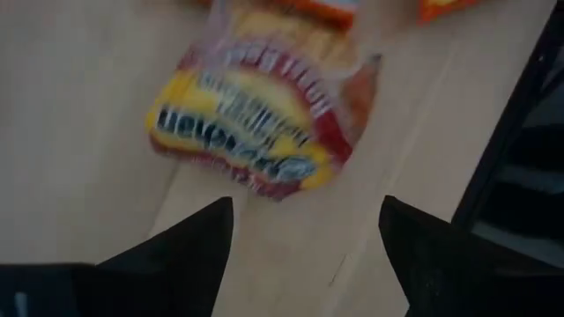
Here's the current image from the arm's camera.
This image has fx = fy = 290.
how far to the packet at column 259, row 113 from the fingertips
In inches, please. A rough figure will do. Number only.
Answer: 2
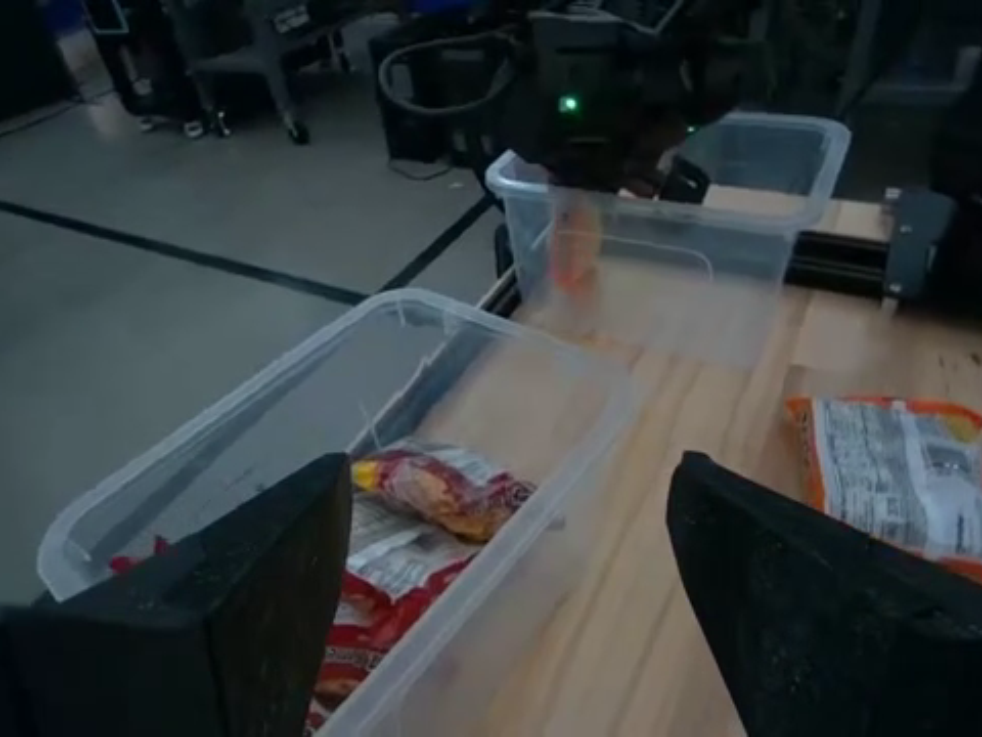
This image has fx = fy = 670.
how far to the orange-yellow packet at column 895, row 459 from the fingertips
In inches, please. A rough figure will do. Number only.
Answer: 16
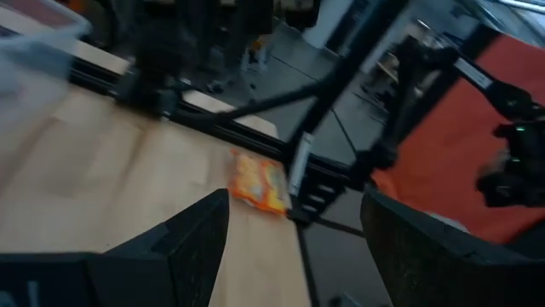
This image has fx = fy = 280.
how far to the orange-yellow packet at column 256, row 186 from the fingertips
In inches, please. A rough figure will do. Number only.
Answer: 18
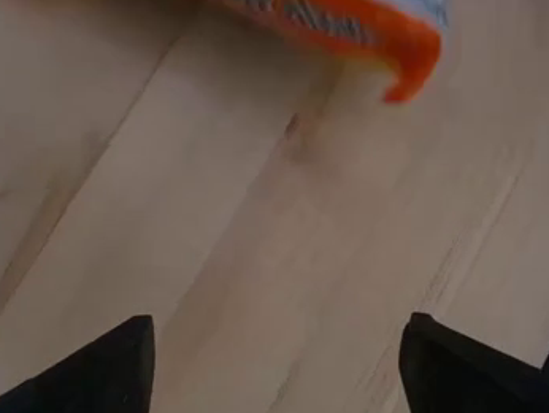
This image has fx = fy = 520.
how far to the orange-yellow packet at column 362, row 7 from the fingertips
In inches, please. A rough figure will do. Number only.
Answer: 4
